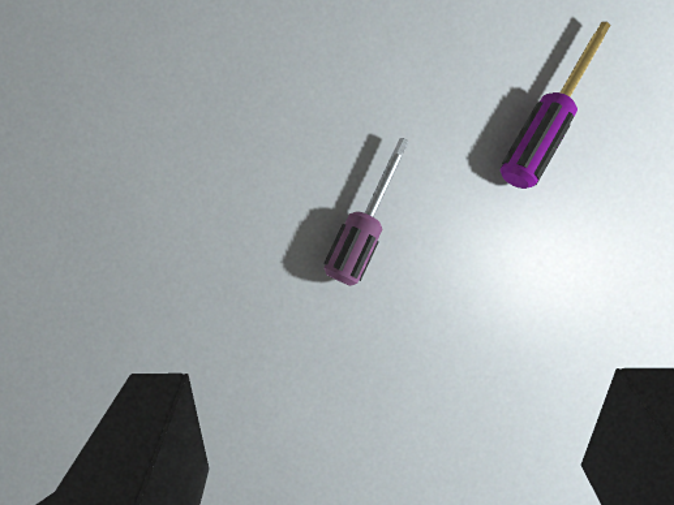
Question: Distance of the screwdriver at <361, 232> from the lens?
Answer: 0.267 m

Question: Distance of pixel <38, 116> from the lens?
Answer: 0.233 m

Question: Distance of pixel <61, 359> from the lens?
Answer: 0.242 m

Question: Distance of pixel <303, 240> from the lens?
Answer: 0.279 m

Question: Distance of pixel <365, 363> from the lens?
Answer: 0.296 m

Question: Distance of pixel <609, 327> from the lens?
Answer: 0.357 m

Question: how far apart the screwdriver at <361, 232> and pixel <61, 359>
Answer: 0.167 m

Question: Let me know the depth of pixel <137, 290>.
Answer: 0.252 m

